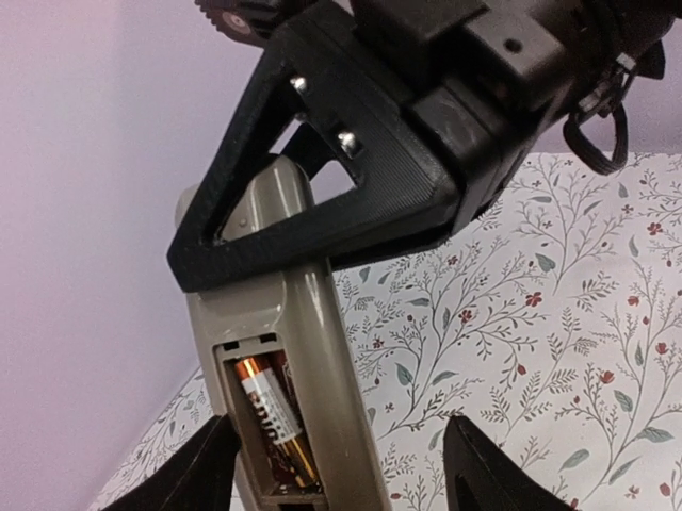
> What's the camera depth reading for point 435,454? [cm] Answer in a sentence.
In this image, the depth of point 435,454 is roughly 27.5 cm.
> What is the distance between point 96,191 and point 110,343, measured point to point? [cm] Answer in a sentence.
Point 96,191 and point 110,343 sit about 24.9 cm from each other.
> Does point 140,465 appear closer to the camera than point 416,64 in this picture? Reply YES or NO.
NO
